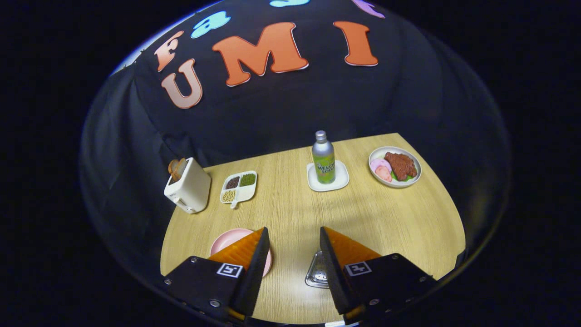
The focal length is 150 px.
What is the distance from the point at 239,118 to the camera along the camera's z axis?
2.098 ft

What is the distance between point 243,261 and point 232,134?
753 mm

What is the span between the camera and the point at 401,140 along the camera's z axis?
560 millimetres

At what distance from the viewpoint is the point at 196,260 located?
0.061 m

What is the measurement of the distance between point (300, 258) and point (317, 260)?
2.08 inches

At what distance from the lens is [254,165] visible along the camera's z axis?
2.248 ft

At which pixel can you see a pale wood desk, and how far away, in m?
(290, 217), 0.419 m

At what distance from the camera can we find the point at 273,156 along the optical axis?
70.1 centimetres

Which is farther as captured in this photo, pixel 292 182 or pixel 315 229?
pixel 292 182

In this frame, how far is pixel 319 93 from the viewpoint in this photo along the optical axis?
537 millimetres

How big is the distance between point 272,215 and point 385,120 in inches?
27.74

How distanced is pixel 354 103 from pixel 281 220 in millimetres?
610

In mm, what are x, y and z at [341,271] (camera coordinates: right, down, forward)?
(28, 69, 65)

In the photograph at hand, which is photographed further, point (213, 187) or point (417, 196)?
point (213, 187)

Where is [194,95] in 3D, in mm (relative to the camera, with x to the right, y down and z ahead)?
(-495, -420, 516)

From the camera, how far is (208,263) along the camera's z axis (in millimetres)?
62

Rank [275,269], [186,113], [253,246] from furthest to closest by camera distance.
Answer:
[186,113], [275,269], [253,246]

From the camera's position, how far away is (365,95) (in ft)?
1.713

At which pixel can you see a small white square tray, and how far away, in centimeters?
(338,181), 47.4 centimeters
